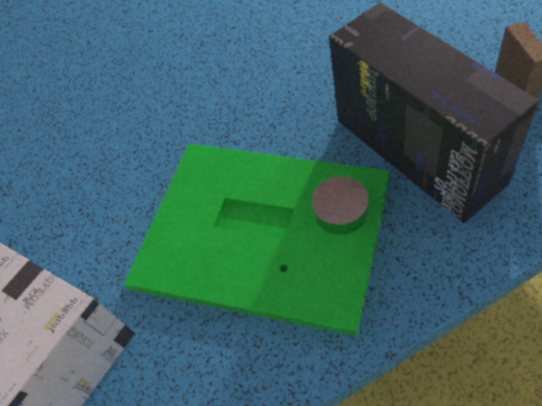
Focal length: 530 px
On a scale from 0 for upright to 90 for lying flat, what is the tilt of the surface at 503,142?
0 deg
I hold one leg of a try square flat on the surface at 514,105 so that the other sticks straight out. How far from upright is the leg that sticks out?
0 deg
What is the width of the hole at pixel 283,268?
0.007 meters
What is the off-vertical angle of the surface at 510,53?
0 deg
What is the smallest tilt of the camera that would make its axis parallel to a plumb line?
34 deg
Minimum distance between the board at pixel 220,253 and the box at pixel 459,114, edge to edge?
0.011 meters
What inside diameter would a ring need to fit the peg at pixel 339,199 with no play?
0.047 meters
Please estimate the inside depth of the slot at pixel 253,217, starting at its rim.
0.007 meters
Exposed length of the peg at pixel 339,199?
0.018 meters
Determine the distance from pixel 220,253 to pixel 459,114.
0.223 meters
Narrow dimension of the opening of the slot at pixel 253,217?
0.030 meters
